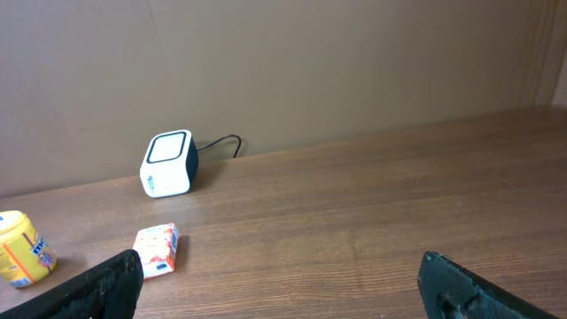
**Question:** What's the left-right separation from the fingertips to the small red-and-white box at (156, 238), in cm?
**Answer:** 16.7cm left

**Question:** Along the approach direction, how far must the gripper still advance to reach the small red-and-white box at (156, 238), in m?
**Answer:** 0.228m

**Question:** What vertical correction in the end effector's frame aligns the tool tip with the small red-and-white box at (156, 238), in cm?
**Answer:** 18.3cm down

